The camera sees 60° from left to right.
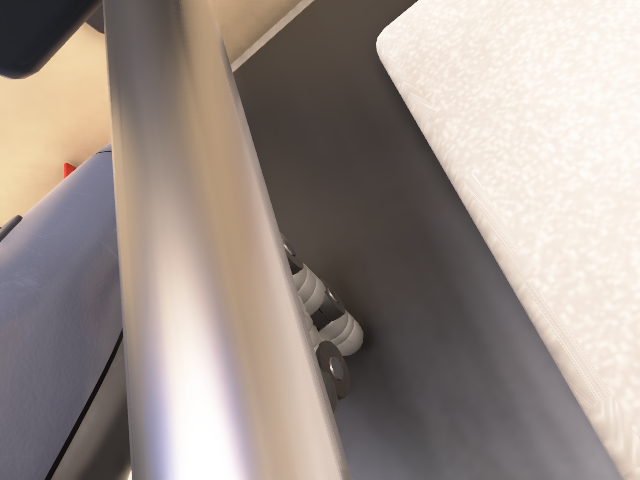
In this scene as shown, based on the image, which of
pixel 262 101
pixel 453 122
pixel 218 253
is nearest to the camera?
pixel 218 253

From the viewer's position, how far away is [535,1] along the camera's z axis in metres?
0.190

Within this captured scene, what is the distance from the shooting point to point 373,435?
0.185 metres

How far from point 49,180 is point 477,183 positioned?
1.035 ft

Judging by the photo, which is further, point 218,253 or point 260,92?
point 260,92

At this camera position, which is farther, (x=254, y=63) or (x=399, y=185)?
(x=254, y=63)

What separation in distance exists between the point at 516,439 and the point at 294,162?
0.154 m

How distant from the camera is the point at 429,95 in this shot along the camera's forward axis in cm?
20.3

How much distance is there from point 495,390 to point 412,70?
4.75 inches

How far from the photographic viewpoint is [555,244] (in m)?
0.155

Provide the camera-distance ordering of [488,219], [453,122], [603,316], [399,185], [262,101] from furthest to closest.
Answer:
1. [262,101]
2. [399,185]
3. [453,122]
4. [488,219]
5. [603,316]

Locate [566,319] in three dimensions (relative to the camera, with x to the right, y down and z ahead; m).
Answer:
(0.065, 0.021, 0.146)

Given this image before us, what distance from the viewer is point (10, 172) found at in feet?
1.213

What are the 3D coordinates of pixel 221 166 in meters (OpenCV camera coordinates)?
(-0.012, -0.009, 0.066)

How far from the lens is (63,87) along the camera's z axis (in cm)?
33.3

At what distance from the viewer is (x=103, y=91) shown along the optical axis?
1.123 ft

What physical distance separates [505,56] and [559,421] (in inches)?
4.66

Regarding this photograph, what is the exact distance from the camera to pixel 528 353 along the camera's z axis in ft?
0.543

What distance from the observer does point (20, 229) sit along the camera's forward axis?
9.9 centimetres

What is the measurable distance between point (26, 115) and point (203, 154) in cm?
32.9

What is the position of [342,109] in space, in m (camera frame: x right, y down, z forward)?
(0.010, -0.060, 0.255)

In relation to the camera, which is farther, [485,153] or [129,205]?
[485,153]

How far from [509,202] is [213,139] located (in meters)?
0.122
